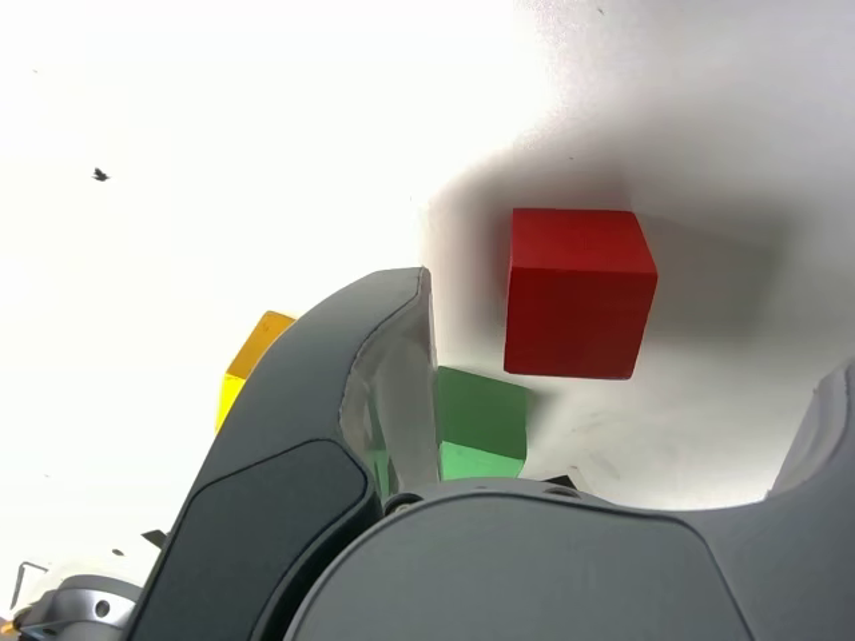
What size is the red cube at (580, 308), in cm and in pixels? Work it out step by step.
Physical span ≈ 5.4 cm
Endpoints: (577, 376), (586, 210)
Span in the image = √((586 − 577)² + (376 − 210)²) = 166 px
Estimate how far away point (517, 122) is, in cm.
16.1
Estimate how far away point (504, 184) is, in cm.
17.3
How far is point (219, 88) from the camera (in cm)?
16.8
